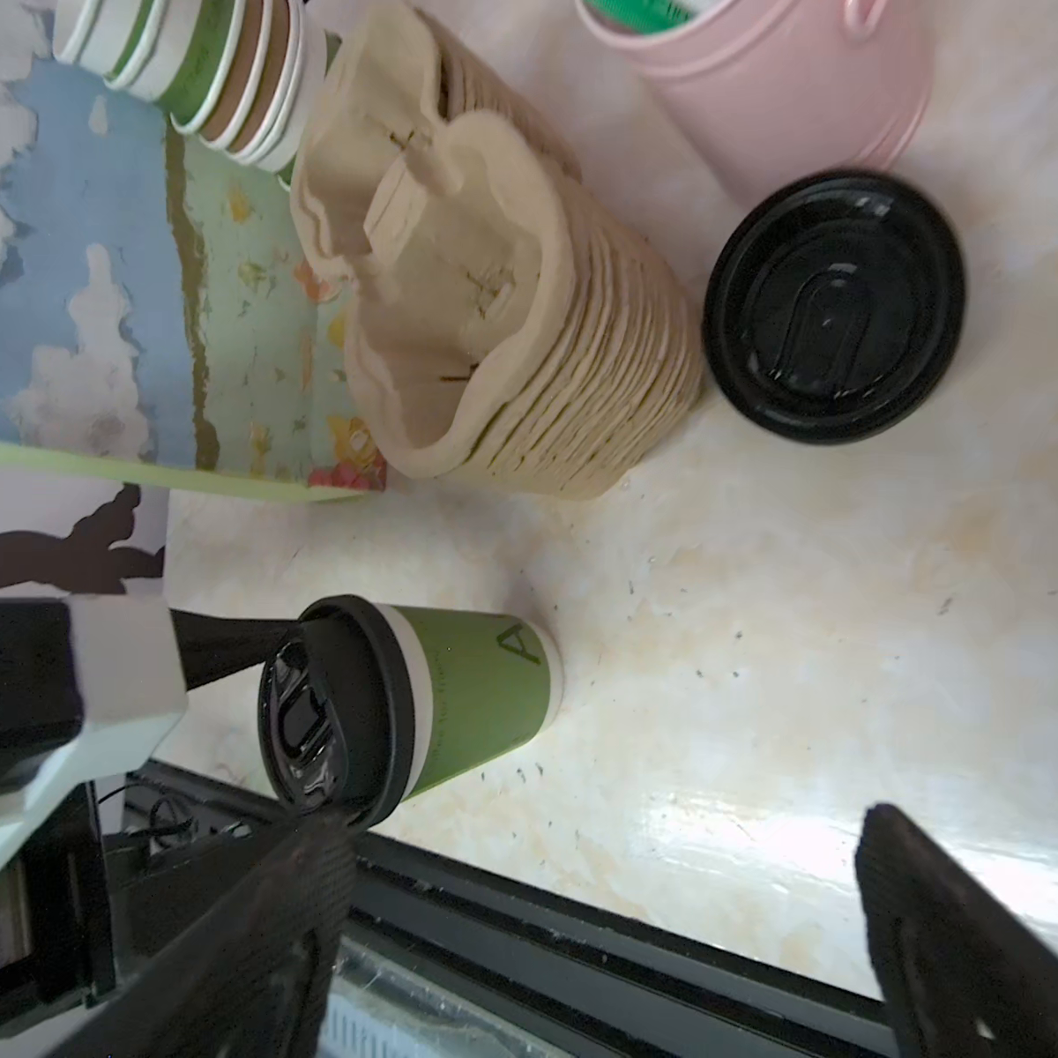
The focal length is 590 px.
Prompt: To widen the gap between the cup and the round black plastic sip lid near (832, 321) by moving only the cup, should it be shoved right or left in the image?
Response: Left.

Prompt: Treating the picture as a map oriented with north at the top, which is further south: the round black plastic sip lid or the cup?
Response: The cup.

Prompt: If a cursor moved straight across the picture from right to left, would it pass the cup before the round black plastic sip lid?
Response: No.

